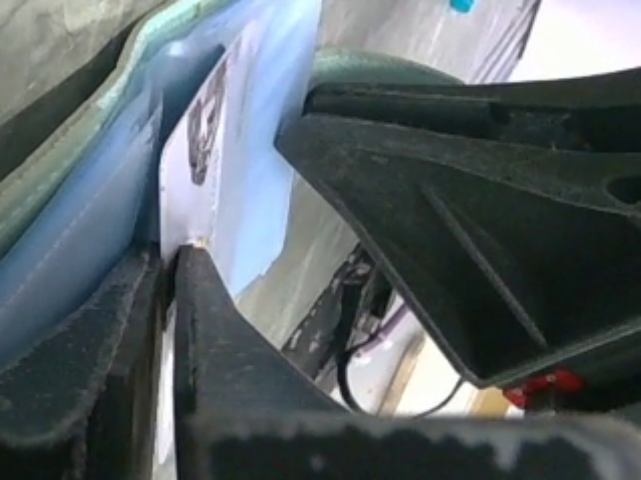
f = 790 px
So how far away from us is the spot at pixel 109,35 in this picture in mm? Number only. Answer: 123
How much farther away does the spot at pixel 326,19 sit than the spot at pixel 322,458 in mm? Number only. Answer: 183
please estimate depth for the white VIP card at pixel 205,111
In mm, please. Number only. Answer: 152
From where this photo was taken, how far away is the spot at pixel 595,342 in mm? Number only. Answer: 185
